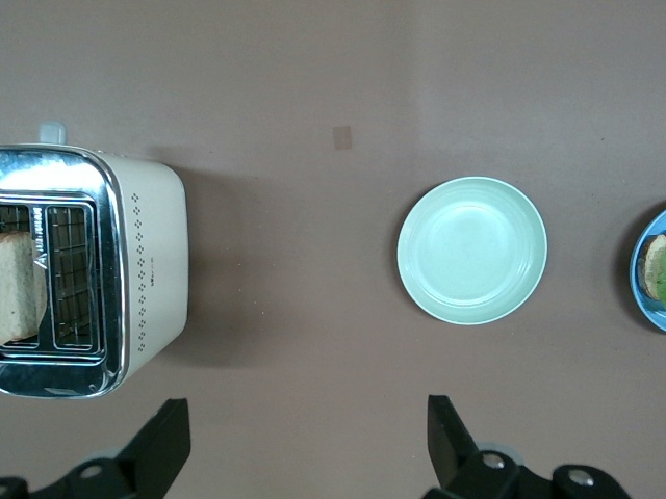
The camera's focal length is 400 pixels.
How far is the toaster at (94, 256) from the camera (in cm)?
39.2
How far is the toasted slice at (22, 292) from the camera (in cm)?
38.5
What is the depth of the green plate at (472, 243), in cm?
54.1
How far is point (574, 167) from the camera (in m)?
0.54
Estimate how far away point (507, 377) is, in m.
0.58
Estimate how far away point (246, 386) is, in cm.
58.6
